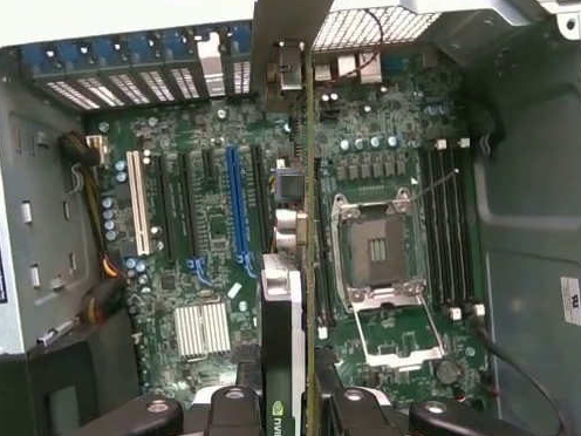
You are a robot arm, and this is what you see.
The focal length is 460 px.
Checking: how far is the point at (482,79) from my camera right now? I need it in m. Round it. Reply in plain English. I'd estimate 0.38 meters.
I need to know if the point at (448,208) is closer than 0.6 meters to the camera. yes
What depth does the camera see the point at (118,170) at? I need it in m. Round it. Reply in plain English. Roughly 0.38 meters.
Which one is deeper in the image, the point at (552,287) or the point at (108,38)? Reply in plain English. The point at (552,287) is the more distant one.
